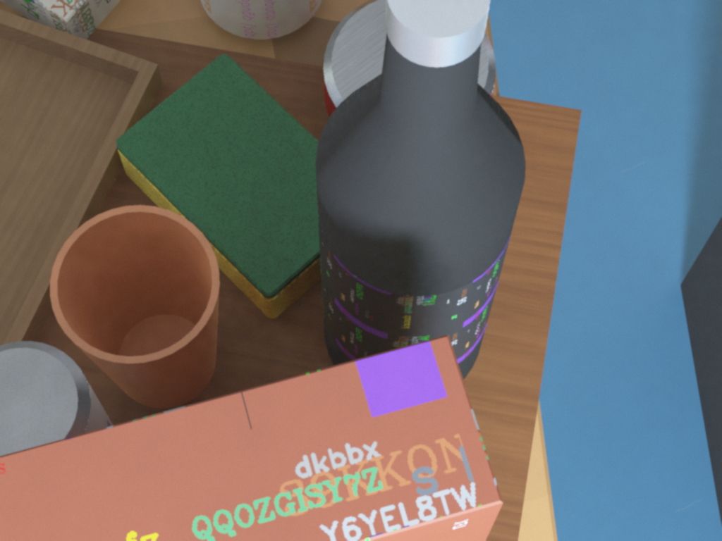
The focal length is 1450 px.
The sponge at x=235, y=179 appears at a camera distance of 68.9 cm.
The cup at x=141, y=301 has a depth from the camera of 67.9 cm.
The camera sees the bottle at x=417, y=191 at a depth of 48.8 cm.
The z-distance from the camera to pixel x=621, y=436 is 148.7 cm.
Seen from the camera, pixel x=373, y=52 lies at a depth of 71.4 cm.
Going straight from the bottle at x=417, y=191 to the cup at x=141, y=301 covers 23.0 cm.
